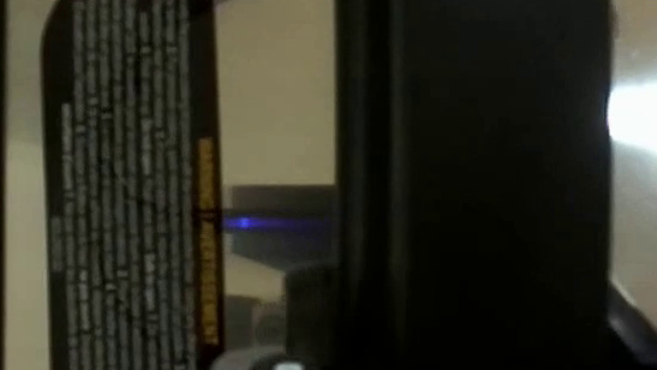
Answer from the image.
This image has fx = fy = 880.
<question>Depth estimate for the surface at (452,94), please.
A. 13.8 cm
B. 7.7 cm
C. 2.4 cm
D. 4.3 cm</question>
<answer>A. 13.8 cm</answer>
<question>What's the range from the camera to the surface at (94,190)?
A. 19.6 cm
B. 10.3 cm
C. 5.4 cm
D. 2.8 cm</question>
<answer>A. 19.6 cm</answer>
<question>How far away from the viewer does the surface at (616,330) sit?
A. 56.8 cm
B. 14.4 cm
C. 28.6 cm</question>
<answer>B. 14.4 cm</answer>
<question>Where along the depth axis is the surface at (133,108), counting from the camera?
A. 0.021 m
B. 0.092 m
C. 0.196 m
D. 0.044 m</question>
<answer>C. 0.196 m</answer>
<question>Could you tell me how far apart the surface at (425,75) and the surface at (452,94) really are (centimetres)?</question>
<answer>0.5 cm.</answer>
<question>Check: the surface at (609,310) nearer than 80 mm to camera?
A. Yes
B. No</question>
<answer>B. No</answer>
